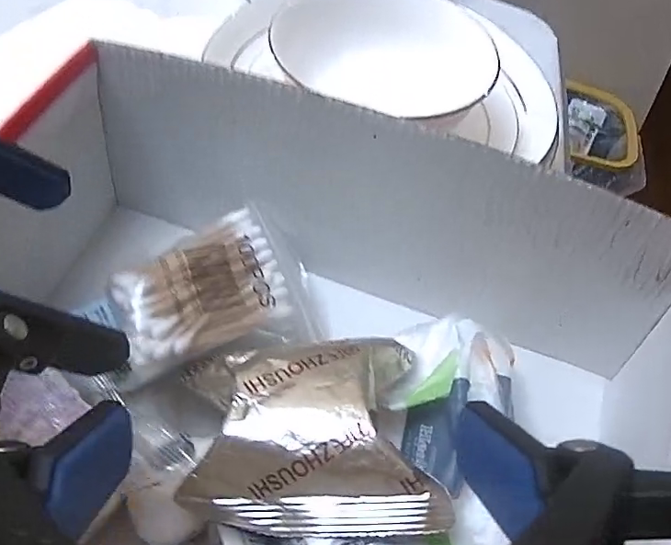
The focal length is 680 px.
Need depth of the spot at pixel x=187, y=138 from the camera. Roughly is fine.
0.30m
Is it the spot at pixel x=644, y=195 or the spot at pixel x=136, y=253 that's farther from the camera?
the spot at pixel x=644, y=195
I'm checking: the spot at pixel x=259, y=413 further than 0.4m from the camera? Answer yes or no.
no
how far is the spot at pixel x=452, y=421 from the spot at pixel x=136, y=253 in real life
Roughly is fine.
0.18m
